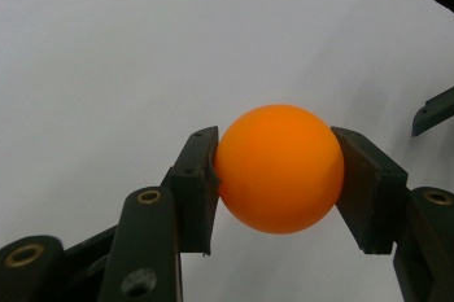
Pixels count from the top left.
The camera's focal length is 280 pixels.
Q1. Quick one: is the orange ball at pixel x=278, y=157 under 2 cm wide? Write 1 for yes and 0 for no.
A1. 0

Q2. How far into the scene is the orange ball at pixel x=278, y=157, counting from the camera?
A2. About 8 cm.

